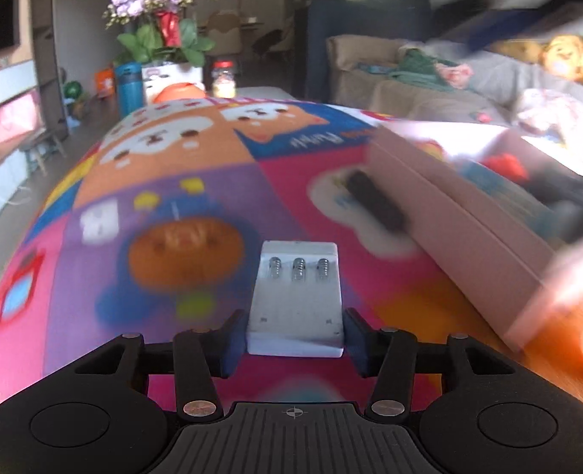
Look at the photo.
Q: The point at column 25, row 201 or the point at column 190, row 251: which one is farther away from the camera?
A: the point at column 25, row 201
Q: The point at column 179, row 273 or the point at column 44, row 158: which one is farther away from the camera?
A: the point at column 44, row 158
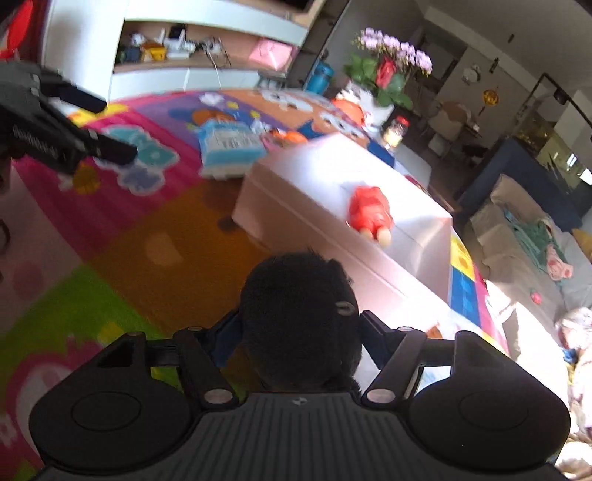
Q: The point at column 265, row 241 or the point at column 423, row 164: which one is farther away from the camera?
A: the point at column 423, row 164
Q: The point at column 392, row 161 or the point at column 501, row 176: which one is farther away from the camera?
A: the point at column 501, row 176
